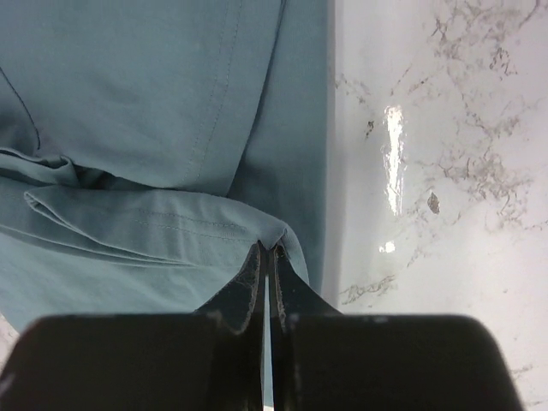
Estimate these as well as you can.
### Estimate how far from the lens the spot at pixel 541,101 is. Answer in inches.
Roughly 6 inches.

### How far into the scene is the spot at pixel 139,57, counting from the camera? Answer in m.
Roughly 0.18 metres.

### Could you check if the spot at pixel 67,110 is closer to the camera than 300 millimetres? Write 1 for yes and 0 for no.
1

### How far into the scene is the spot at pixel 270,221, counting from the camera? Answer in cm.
Roughly 16 centimetres.

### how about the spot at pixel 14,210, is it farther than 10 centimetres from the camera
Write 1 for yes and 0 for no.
1

